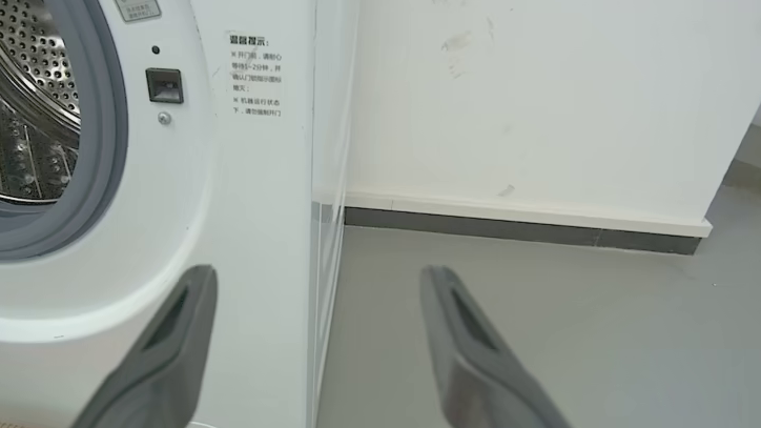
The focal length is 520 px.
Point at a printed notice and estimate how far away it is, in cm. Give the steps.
Pixel: (254, 58)
Opposite edges: (255, 34), (259, 117)
Apparent size = sqrt((259 - 255)^2 + (117 - 34)^2) = 83 px
Real size ≈ 4.8 cm
Distance = focal length * real size / apparent size = 520 * 4.8 / 83 = 30.1 cm
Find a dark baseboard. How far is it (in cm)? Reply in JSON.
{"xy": [371, 218], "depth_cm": 105.8}
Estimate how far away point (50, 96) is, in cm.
79.5
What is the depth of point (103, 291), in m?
0.46
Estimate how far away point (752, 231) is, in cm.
104.6
